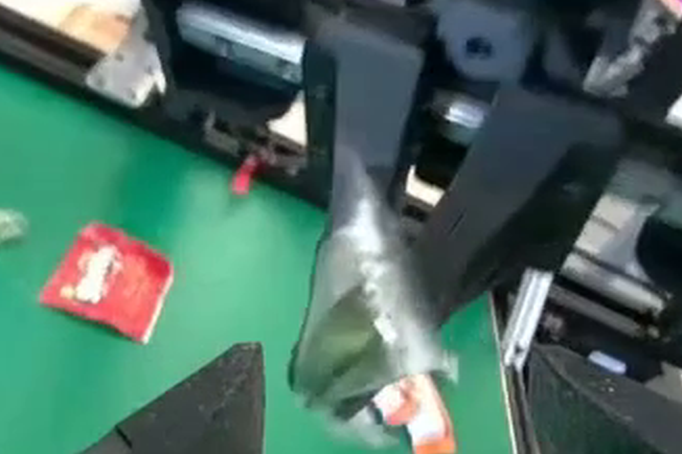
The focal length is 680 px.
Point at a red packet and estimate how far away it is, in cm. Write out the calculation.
Location: (107, 287)
Endpoints: (63, 260), (164, 300)
Apparent size = √((164 - 63)² + (300 - 260)²) = 109 px
True size ≈ 7.4 cm
Distance = focal length · true size / apparent size = 680 · 7.4 / 109 = 46.2 cm
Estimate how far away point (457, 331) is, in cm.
62.3
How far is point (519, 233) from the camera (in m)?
0.155
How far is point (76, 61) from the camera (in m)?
0.635
